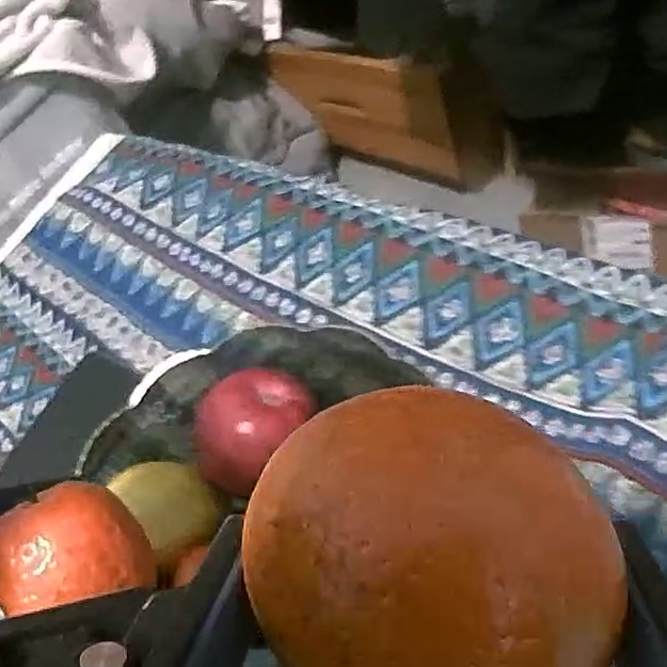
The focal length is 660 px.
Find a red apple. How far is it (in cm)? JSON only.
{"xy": [251, 411], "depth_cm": 32.8}
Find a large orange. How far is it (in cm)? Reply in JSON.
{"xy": [434, 580], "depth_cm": 7.5}
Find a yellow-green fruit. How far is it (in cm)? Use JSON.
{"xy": [168, 497], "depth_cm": 32.5}
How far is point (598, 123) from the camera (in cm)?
79.8
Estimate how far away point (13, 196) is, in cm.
54.5
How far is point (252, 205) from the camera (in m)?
0.48
